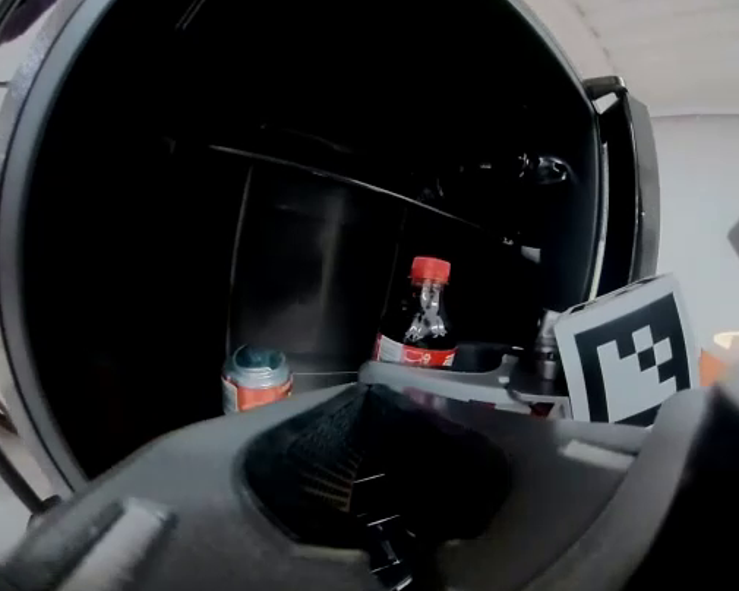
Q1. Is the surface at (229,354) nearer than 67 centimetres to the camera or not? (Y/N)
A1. Y

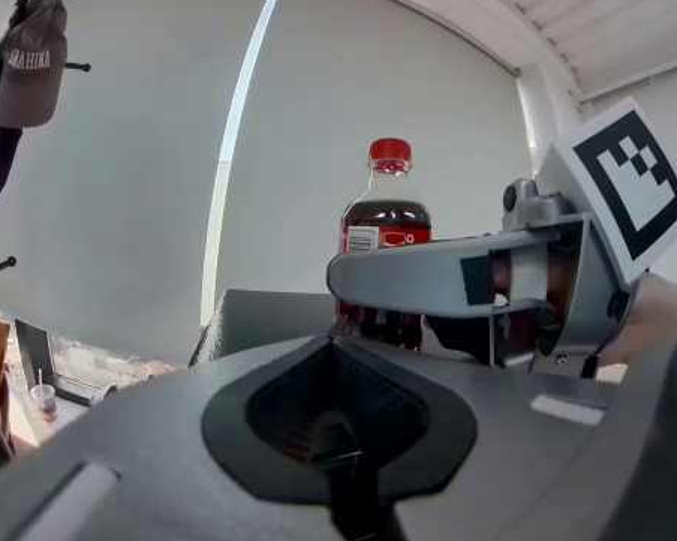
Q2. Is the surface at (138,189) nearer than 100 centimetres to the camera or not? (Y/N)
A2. Y

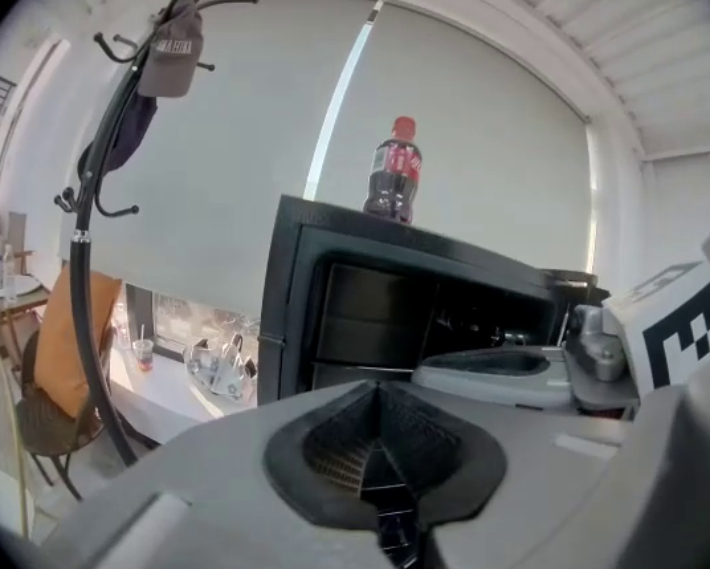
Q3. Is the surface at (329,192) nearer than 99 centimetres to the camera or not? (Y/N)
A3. Y

